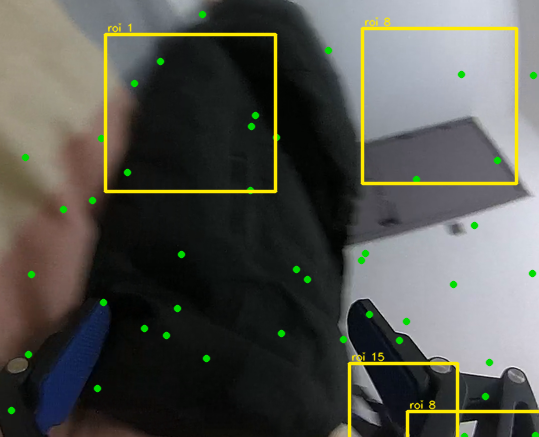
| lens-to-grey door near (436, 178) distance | 1942 millimeters |
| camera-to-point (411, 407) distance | 70 millimeters |
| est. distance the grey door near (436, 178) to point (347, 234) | 1727 millimeters |
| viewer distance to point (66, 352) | 71 millimeters |
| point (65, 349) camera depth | 71 millimeters |
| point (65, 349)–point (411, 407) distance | 103 millimeters |
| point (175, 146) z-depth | 143 millimeters |
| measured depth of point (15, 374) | 55 millimeters |
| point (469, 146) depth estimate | 1990 millimeters |
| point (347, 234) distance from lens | 594 millimeters |
